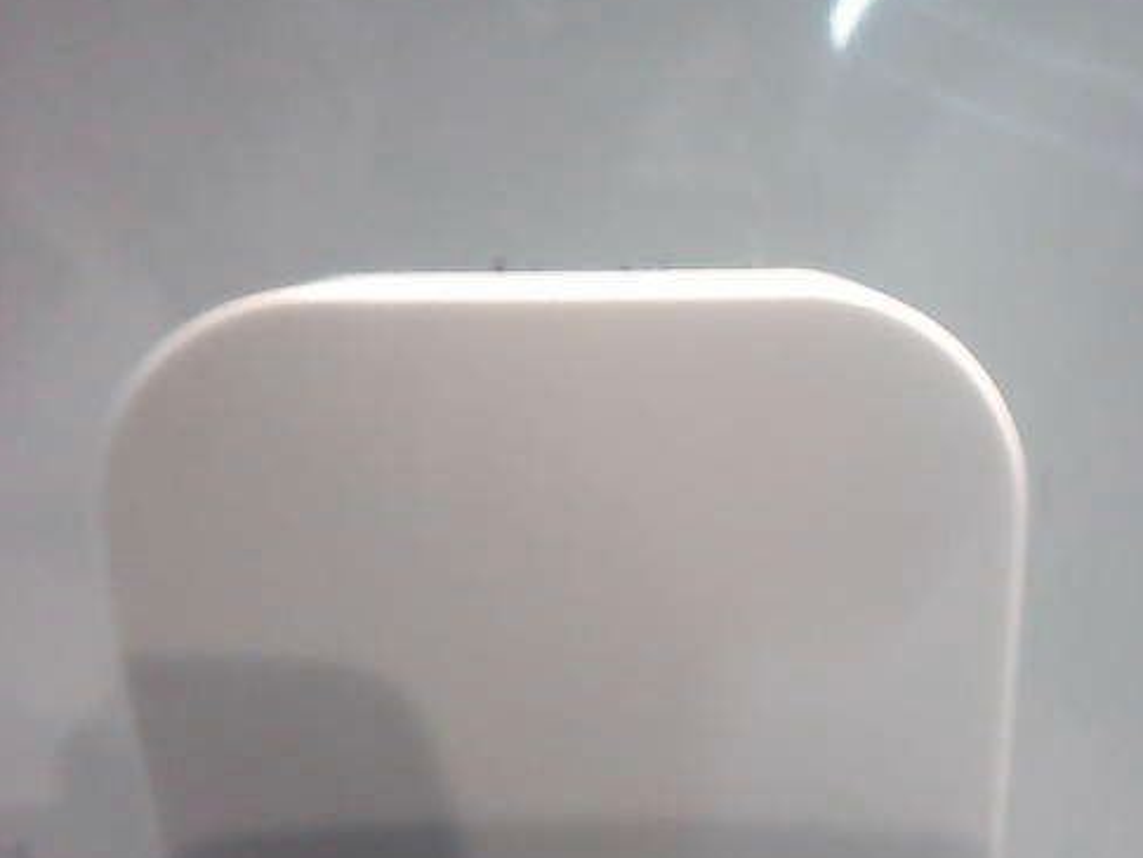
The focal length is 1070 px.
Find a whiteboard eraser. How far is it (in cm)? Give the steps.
Position in the image: (573, 665)
Edge pixels: (135, 699), (1011, 690)
Apparent span = √((1011 - 135)² + (699 - 690)²) = 876 px
True span ≈ 6.7 cm
Depth = focal length × true span / apparent span = 1070 × 6.7 / 876 = 8.2 cm
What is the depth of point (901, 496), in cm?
7.9
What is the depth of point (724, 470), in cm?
7.8
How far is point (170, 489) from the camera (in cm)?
7.6
